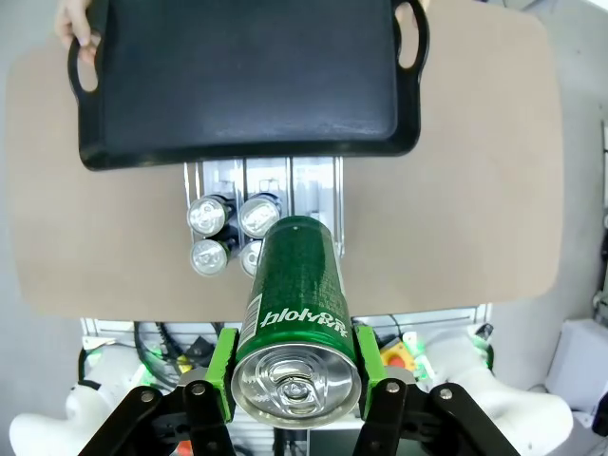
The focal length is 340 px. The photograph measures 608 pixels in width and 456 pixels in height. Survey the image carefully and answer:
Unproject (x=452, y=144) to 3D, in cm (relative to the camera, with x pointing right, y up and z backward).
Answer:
(25.7, 16.0, -55.2)

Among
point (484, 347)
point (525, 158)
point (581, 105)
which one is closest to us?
point (525, 158)

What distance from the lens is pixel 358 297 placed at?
0.60 metres

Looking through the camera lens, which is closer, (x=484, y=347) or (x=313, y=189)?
(x=313, y=189)

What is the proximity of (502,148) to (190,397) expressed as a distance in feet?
2.12

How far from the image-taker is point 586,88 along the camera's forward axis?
1373 millimetres

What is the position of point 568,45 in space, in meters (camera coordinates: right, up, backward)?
(1.502, 1.091, -1.325)

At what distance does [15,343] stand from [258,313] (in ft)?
7.99

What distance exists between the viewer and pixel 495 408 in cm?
50.1

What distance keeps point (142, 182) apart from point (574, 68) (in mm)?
2153

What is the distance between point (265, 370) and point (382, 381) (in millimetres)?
38

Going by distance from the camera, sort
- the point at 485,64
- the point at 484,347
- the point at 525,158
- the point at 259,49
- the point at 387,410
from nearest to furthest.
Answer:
the point at 387,410 → the point at 259,49 → the point at 485,64 → the point at 525,158 → the point at 484,347

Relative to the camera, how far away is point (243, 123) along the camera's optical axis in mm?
435

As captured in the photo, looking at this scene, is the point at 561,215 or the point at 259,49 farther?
the point at 561,215

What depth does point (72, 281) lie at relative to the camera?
1.940ft

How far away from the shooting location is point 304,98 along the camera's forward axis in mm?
430

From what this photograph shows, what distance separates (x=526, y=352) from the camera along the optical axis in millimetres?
1650

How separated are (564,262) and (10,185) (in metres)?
2.34

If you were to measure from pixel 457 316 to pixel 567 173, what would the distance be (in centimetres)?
136.2

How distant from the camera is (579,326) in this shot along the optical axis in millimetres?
1531

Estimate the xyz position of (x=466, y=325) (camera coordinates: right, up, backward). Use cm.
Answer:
(40.2, -22.0, -77.6)

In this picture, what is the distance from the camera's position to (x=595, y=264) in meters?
1.56

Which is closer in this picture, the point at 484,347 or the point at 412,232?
the point at 412,232
